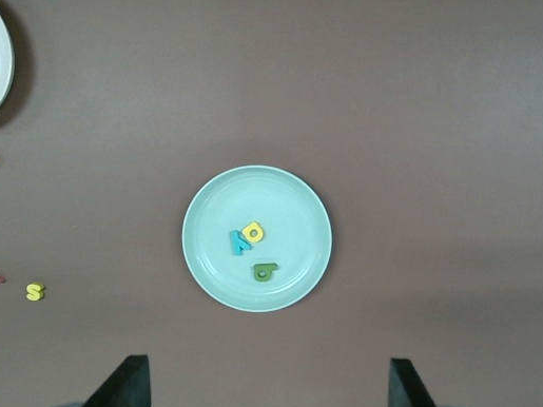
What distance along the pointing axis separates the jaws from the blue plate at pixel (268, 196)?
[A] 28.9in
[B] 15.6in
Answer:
[B] 15.6in
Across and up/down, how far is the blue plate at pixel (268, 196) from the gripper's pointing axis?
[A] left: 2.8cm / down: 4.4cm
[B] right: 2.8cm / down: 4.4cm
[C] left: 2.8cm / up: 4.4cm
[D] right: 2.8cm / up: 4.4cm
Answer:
[C] left: 2.8cm / up: 4.4cm
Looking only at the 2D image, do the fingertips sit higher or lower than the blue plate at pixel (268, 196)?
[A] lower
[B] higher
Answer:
[A] lower
